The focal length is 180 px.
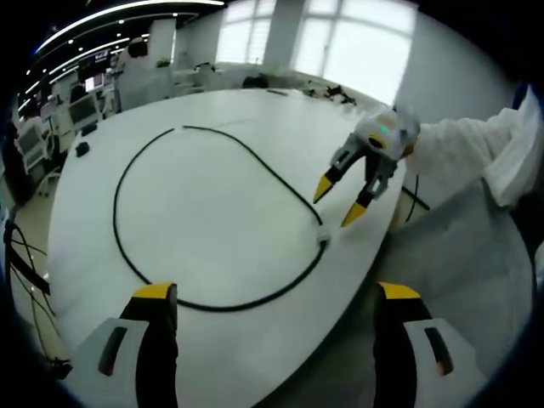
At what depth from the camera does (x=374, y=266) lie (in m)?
0.259

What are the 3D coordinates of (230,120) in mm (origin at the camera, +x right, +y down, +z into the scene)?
(-158, -309, 587)

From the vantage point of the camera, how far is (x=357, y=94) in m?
1.820

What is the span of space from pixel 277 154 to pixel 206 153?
0.589 feet

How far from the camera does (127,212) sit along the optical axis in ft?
0.785

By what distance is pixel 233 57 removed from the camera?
8.370 feet

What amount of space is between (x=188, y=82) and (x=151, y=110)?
7.866 feet

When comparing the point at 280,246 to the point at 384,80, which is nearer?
the point at 280,246

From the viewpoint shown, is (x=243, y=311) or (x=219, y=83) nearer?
(x=243, y=311)

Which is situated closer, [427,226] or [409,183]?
[427,226]

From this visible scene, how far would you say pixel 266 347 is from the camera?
0.157 metres

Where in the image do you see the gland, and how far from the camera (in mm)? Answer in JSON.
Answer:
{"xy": [322, 235], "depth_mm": 276}

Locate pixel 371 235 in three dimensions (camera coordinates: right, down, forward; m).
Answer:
(0.189, 0.059, 0.310)

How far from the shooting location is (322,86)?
1344 millimetres

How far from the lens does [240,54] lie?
96.27 inches

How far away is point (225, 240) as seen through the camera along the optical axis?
252mm

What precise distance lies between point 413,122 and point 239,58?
3.661 meters

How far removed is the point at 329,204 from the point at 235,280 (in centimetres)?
23.4
